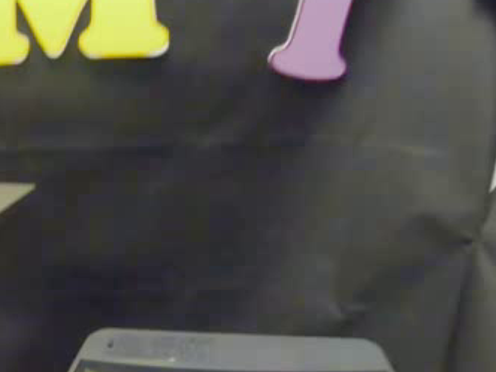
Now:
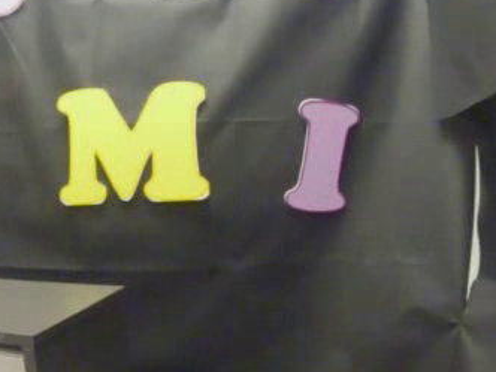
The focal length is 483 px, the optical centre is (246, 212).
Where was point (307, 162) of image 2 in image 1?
[302, 15]
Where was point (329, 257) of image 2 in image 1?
[320, 137]
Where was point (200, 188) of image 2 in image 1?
[156, 40]
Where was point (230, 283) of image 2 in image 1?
[188, 168]
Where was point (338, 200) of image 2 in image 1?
[338, 67]
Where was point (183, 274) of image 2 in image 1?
[126, 156]
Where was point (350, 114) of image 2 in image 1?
out of view
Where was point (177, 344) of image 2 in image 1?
[118, 246]
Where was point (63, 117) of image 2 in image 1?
out of view
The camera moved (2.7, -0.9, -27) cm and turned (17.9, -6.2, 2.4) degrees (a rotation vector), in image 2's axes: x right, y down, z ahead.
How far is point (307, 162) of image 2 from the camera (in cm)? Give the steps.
Match in image 1: (302, 15)
Lens distortion: too large to triangulate
Depth ≈ 109.2 cm
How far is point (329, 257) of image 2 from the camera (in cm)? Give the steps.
Match in image 1: (320, 137)
Lens distortion: too large to triangulate
Depth ≈ 112.1 cm
